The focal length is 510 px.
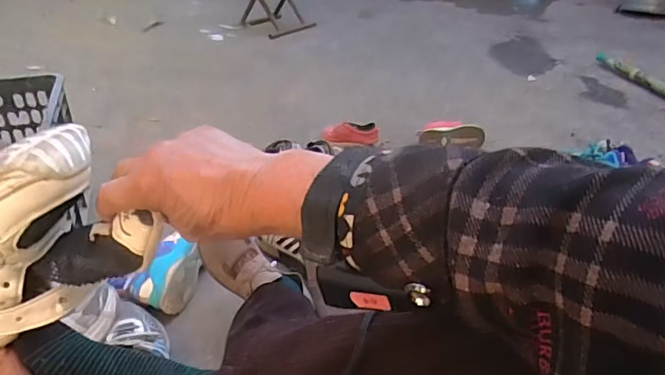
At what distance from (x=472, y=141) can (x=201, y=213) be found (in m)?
1.121

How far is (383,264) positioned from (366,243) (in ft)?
0.039

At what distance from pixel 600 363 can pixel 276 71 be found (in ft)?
5.890

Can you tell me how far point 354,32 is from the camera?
2.212 metres

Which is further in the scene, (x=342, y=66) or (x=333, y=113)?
(x=342, y=66)

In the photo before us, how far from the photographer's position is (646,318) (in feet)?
0.493

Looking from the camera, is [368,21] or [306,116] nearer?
[306,116]

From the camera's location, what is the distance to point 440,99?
1608 millimetres

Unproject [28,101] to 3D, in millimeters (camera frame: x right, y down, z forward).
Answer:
(-640, -182, 1076)

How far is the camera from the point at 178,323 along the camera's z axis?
0.846m

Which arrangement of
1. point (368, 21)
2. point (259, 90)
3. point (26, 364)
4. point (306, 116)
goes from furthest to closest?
point (368, 21) > point (259, 90) > point (306, 116) > point (26, 364)

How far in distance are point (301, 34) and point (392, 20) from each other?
0.440 m

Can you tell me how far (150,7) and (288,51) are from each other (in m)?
1.032

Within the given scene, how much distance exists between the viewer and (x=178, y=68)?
1903mm

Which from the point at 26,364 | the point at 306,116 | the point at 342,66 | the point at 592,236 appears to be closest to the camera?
the point at 592,236

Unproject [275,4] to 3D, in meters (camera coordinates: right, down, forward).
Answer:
(-0.257, -0.831, 2.315)

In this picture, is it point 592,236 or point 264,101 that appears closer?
point 592,236

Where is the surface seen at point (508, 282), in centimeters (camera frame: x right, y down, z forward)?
(6.3, 3.4, 18.3)

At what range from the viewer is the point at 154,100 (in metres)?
1.630

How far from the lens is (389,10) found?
250.7 cm

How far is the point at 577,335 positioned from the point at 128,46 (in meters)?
2.283

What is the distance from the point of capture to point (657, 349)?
0.150 metres

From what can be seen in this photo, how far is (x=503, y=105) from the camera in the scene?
59.66 inches
